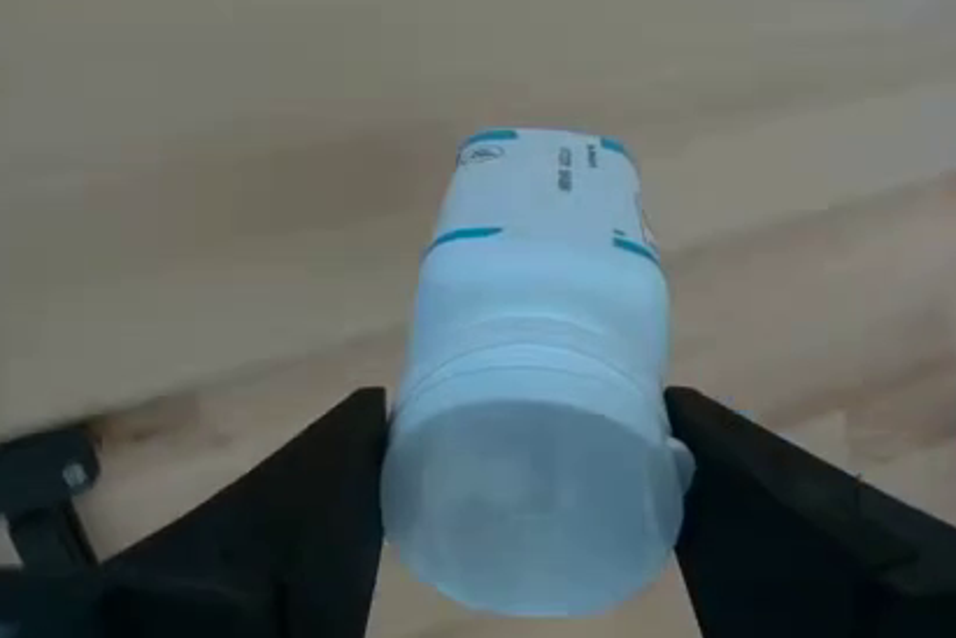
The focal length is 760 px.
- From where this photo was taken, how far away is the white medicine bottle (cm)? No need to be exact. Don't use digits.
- ten centimetres
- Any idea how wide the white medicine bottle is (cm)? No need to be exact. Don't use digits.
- three centimetres
